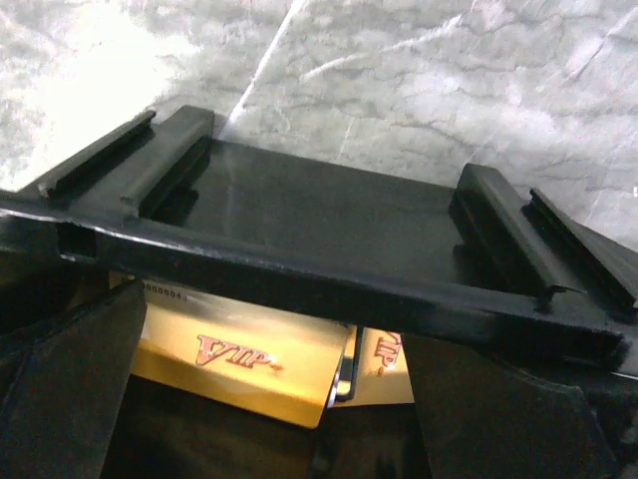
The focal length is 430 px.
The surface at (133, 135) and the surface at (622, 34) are 0.134 meters apart.
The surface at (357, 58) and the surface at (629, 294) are 0.090 meters apart.
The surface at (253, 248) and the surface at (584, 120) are 0.115 meters apart.
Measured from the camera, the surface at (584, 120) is 0.134 meters away.
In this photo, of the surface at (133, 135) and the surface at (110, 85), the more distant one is the surface at (110, 85).
